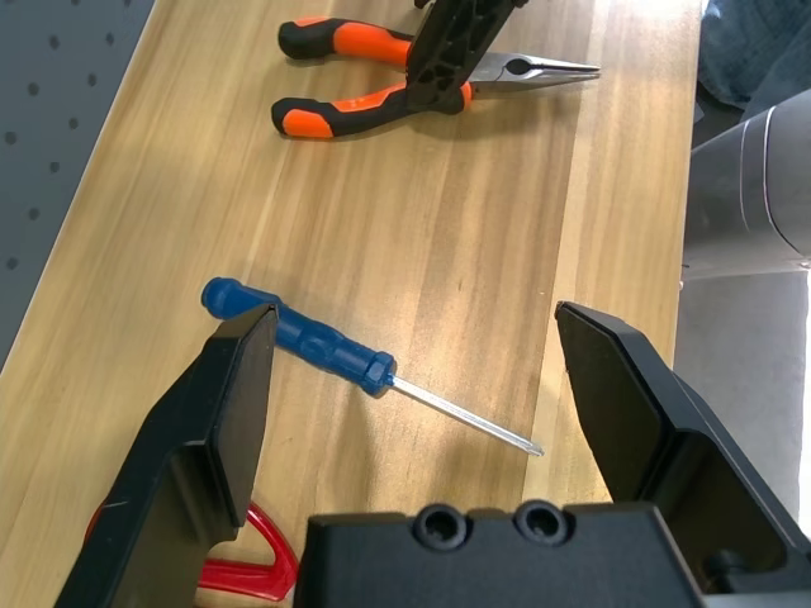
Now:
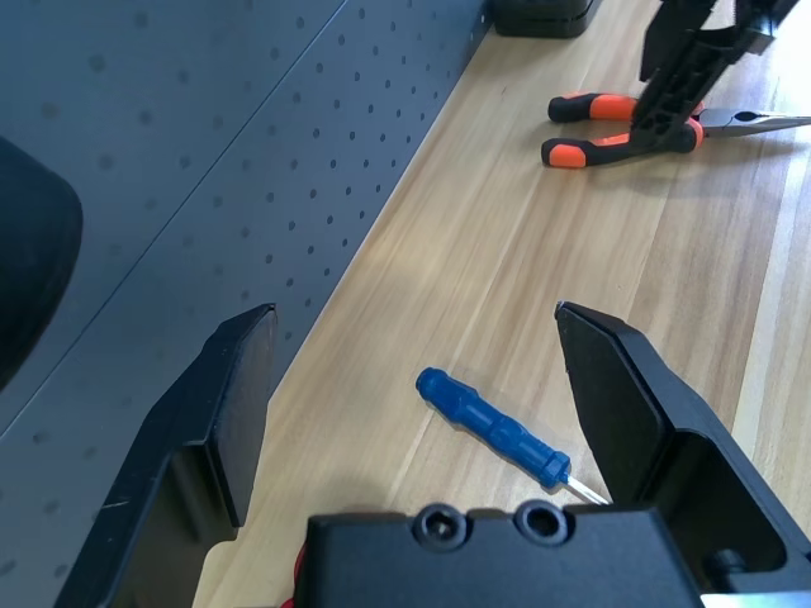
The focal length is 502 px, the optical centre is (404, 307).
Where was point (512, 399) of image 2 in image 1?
[324, 299]
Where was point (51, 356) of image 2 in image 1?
out of view
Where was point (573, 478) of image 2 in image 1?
[398, 378]
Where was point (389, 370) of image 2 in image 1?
[170, 287]
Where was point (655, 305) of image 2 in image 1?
[471, 169]
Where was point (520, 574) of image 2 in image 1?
on the gripper
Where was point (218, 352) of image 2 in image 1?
on the gripper
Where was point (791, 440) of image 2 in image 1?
[603, 297]
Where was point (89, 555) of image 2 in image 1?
on the gripper
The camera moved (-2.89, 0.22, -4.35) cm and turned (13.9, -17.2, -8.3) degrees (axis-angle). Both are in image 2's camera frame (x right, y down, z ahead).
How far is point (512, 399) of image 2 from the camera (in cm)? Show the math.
Same point in image 1: (324, 299)
Lens distortion: small
Without the rotation = (324, 299) rotated by (-13.9, 17.2, 8.3) degrees = (469, 422)
Shift in x = 469 - 512 = -43 px
Pixels from centre = 469 - 404 = 65 px
Depth = (focal length × move right - pixels from centre × move ahead) / shift = (502 × (-2.89) - 65 × (-4.35)) / (-43) = (-1450.78 - (-282.75)) / (-43) = -1168.03 / (-43) = 27.2 cm
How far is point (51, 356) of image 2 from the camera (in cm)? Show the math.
Same point in image 1: out of view, so can't triangulate
Estimated depth ≈ 18.3 cm
